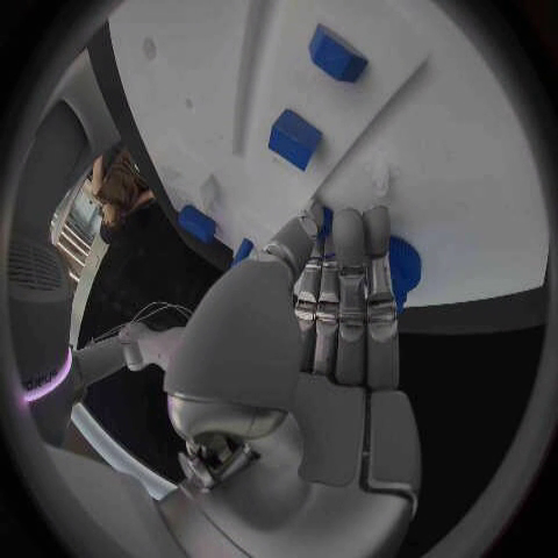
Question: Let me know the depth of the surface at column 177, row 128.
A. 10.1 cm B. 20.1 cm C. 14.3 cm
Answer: A.

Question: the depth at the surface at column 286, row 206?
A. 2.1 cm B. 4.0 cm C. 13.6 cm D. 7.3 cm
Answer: C.

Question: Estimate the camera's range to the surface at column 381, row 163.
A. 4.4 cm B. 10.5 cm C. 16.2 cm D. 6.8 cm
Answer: D.

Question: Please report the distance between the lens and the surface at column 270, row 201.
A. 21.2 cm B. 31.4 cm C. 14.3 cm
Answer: C.

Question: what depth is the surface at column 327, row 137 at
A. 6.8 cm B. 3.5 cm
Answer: A.

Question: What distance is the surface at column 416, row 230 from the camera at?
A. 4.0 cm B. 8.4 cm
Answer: B.

